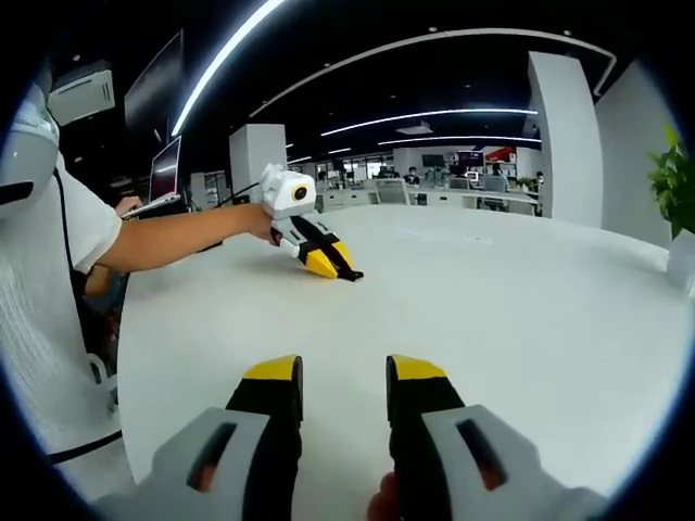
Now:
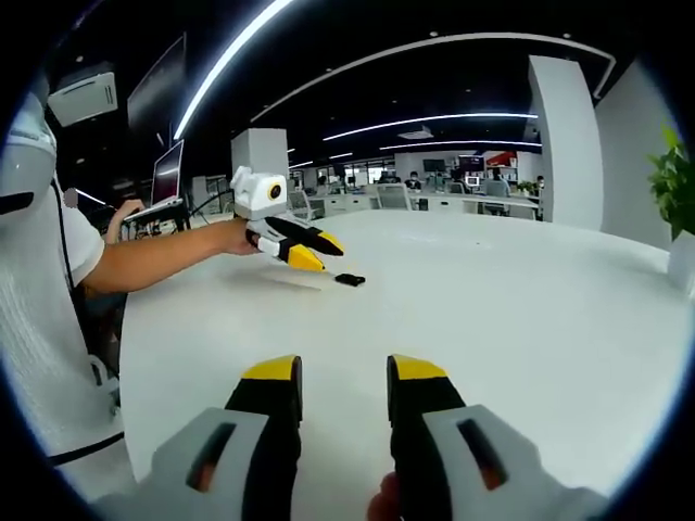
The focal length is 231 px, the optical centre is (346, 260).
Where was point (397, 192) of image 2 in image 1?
[396, 187]
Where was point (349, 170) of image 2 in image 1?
[347, 166]
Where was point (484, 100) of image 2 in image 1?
[484, 95]
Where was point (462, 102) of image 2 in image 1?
[461, 98]
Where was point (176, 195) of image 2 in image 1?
[174, 192]
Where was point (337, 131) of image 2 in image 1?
[335, 127]
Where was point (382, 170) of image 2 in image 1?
[381, 165]
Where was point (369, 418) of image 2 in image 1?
[370, 416]
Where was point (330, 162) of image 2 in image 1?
[329, 157]
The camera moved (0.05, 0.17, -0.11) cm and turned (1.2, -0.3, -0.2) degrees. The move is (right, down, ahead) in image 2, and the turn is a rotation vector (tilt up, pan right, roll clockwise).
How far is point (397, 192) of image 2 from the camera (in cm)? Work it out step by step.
Same point in image 1: (396, 187)
Lens distortion: small
Without the rotation = (396, 187) rotated by (-1.2, 0.3, 0.2) degrees = (397, 192)
Shift in x = 397 − 397 = 0 px, too small to triangulate
Depth ≈ 240.1 cm
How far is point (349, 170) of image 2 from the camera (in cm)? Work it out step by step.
Same point in image 1: (347, 166)
Lens distortion: small
Without the rotation = (347, 166) rotated by (-1.2, 0.3, 0.2) degrees = (349, 172)
Shift in y = 172 − 170 = 2 px, too small to triangulate
Depth ≈ 525.2 cm
